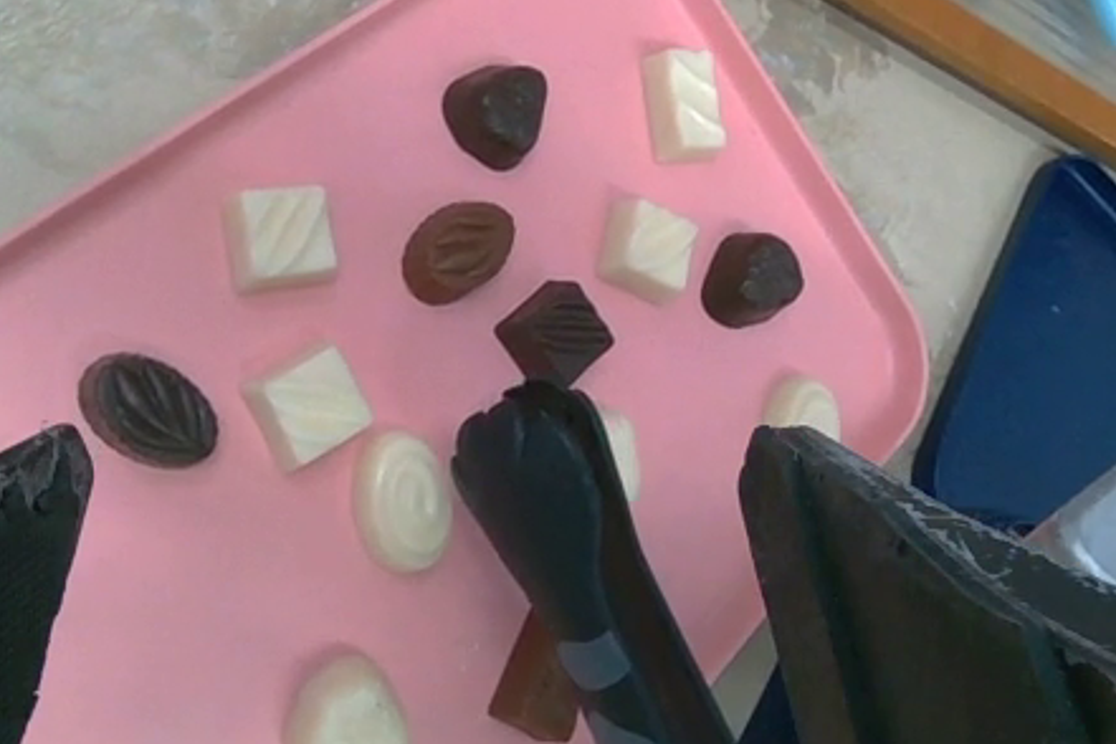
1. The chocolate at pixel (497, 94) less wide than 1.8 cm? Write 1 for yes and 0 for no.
0
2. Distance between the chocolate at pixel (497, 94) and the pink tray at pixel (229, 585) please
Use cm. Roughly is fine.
About 15 cm
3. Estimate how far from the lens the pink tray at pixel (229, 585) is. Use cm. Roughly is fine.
About 28 cm
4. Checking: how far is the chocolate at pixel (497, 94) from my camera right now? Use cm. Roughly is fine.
About 32 cm
